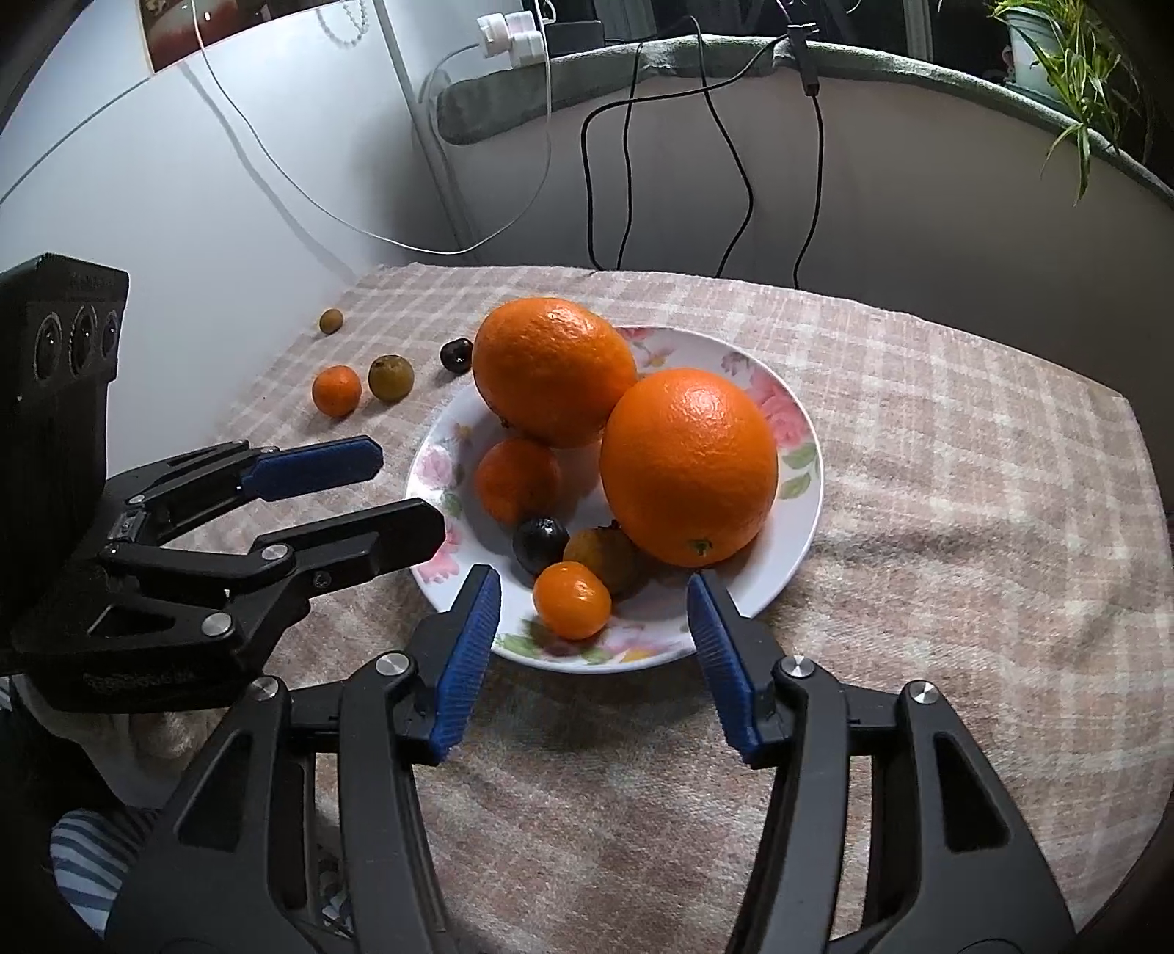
Which is more compact in actual size, the orange located at (687, 455) or the wrinkled olive-brown fruit located at (389, 379)?
Answer:
wrinkled olive-brown fruit
In the wrist camera image, does the orange located at (687, 455) need to be moved right or left to be at the wrinkled olive-brown fruit located at (389, 379)?
Answer:
left
In terms of the image's left and right, which way does the wrinkled olive-brown fruit located at (389, 379) go to reach the floral plate located at (646, 634)?
Answer:
right
